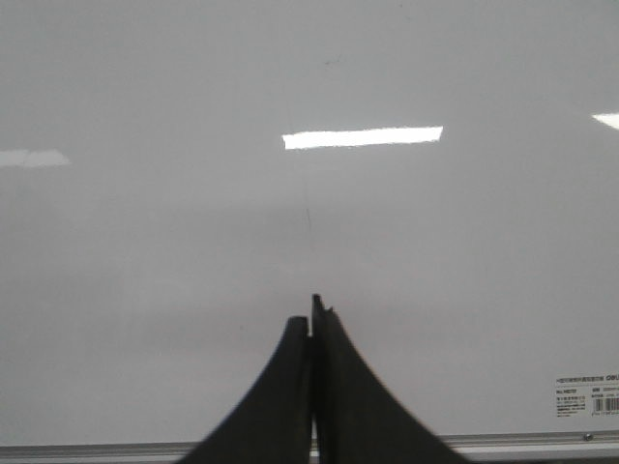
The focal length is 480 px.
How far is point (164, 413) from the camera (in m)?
0.305
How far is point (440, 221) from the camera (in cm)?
29.5
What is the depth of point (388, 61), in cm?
29.5
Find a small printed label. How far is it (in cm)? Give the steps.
Location: (589, 394)
Edge pixels: (586, 376), (588, 416)
Size in the image = √((588 − 586)² + (416 − 376)²) = 40 px
Real size ≈ 2.5 cm
Distance from the camera = focal length × real size ÷ size in the image = 480 × 2.5 ÷ 40 = 30.0 cm
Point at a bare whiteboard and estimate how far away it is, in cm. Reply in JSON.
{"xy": [146, 243], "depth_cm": 30.5}
